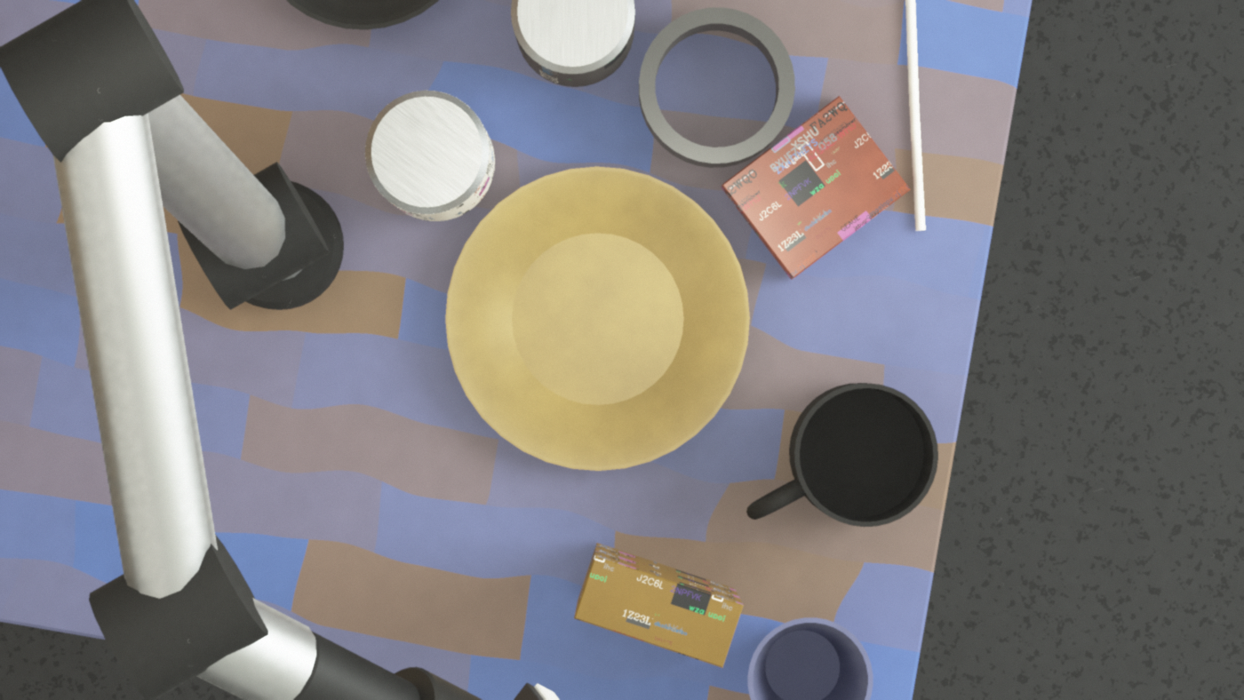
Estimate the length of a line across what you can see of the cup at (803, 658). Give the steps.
Actual size ≈ 7.3 cm
Endpoints: (752, 658), (868, 658)
Size in the image = 868 - 752 = 116 px
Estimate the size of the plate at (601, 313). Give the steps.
Actual size ≈ 18.7 cm
Endpoints: (490, 425), (704, 211)
Size in the image = sqrt((704 - 490)^2 + (425 - 211)^2) = 303 px
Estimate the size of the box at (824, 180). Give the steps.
Actual size ≈ 9.2 cm
Endpoints: (755, 233), (874, 142)
Size in the image = sqrt((874 - 755)^2 + (233 - 142)^2) = 150 px
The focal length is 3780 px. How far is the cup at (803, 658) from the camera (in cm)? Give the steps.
Depth = focal length * actual size / size in the image = 3780 * 7.3 / 116 = 237.9 cm
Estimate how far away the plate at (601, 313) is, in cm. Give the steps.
Depth = focal length * actual size / size in the image = 3780 * 18.7 / 303 = 233.3 cm
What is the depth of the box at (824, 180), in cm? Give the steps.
Depth = focal length * actual size / size in the image = 3780 * 9.2 / 150 = 231.8 cm
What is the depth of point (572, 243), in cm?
235.3
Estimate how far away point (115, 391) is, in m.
1.794
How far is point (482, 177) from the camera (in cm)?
225.1
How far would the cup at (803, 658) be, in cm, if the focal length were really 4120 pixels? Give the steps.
Depth = focal length * actual size / size in the image = 4120 * 7.3 / 116 = 259.3 cm
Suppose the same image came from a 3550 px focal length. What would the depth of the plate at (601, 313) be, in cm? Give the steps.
Depth = focal length * actual size / size in the image = 3550 * 18.7 / 303 = 219.1 cm
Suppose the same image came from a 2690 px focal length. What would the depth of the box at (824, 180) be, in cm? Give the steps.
Depth = focal length * actual size / size in the image = 2690 * 9.2 / 150 = 165.0 cm
